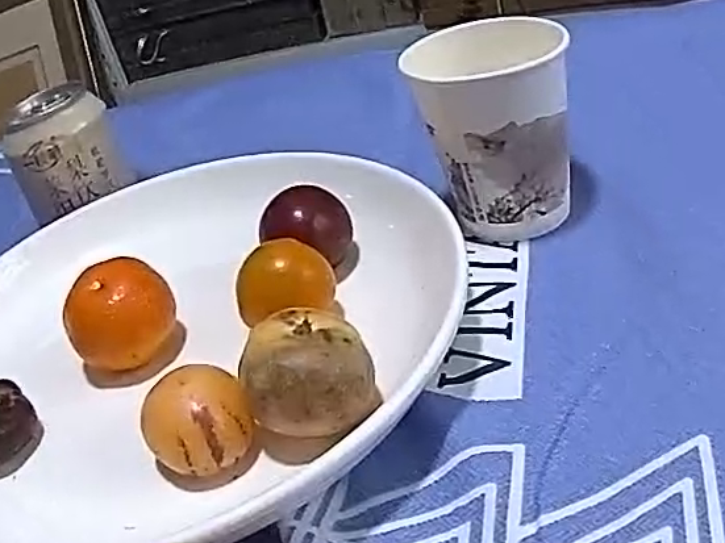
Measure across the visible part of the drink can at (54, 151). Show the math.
Physical span ≈ 5.8 cm
Endpoints: (13, 170), (109, 126)
Span in the image = sqrt((109 - 13)^2 + (170 - 126)^2) = 106 px
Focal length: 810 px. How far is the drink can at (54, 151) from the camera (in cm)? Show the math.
Depth = focal length * physical span / span in the image = 810 * 5.8 / 106 = 44.3 cm
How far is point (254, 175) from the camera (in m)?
0.398
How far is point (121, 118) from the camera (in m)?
0.590
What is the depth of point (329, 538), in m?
0.246
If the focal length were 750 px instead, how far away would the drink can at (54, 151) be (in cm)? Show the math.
Depth = focal length * physical span / span in the image = 750 * 5.8 / 106 = 41.0 cm
